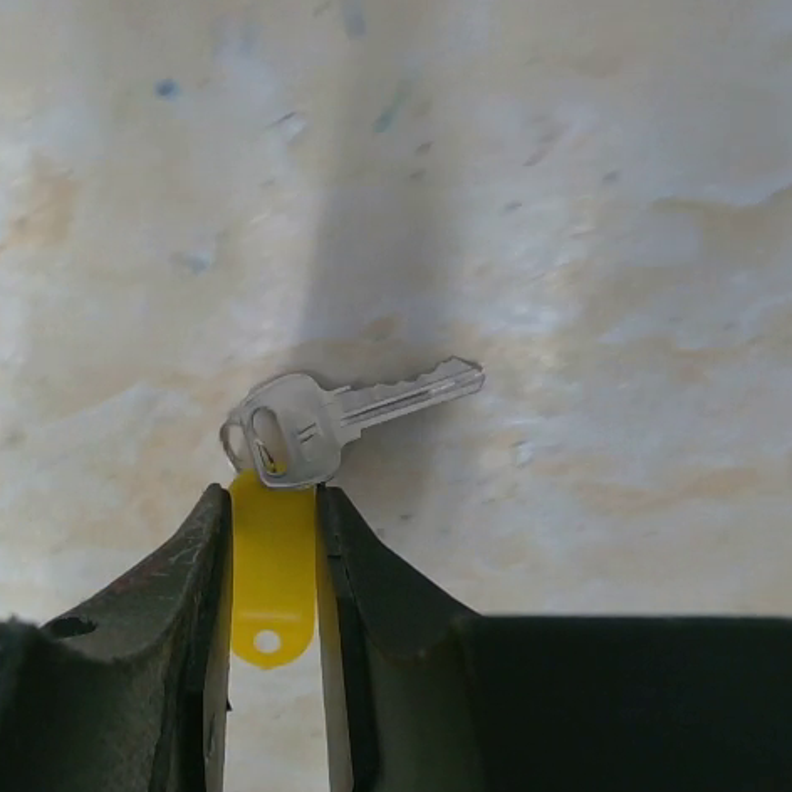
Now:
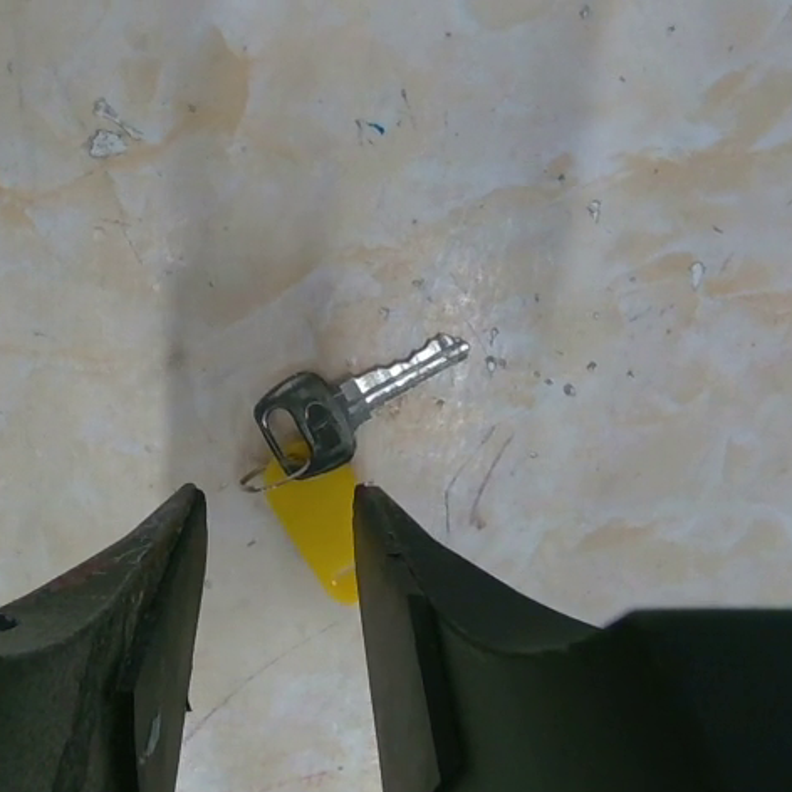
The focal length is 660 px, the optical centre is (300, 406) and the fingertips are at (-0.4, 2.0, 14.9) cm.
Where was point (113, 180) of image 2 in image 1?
out of view
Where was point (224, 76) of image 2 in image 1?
[48, 196]
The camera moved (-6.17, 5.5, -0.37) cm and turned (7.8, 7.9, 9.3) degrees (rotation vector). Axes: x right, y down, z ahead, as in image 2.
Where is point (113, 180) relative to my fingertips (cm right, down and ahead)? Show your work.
Same point in image 1: out of view, so can't triangulate
Estimated depth ≈ 14.5 cm
Right of the camera = (x - centre x) * depth / focal length = (113 - 300) * 14.5 / 660 = -4.1 cm
Down from the camera = (y - centre y) * depth / focal length = (180 - 406) * 14.5 / 660 = -5.0 cm
Offset = (right, down, depth) - fingertips = (-4.1, -5.0, 14.5) - (-0.4, 2.0, 14.9) = (-3.7, -7.0, -0.4) cm
Between the fingers? no
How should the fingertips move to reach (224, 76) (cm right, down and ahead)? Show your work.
Same point in image 1: (48, 196)
Lens distortion: small
With the camera's turn undone = (48, 196) rotated by (-7.8, -7.9, -9.3) degrees = (-78, 332)
Parallax in x = -78 - 224 = -302 px
Pixels from centre = -78 - 300 = -378 px
Depth = (focal length * move right - pixels from centre * move ahead) / parallax = (660 * (-6.17) - (-378) * (-0.37)) / (-302) = (-4072.2 - 139.86) / (-302) = -4212.06 / (-302) = 13.9 cm
Right of the camera = (x - centre x) * depth / focal length = (224 - 300) * 13.9 / 660 = -1.6 cm
Down from the camera = (y - centre y) * depth / focal length = (76 - 406) * 13.9 / 660 = -7.0 cm
Offset = (right, down, depth) - fingertips = (-1.6, -7.0, 13.9) - (-0.4, 2.0, 14.9) = (-1.2, -9.0, -1.0) cm
Between the fingers? no
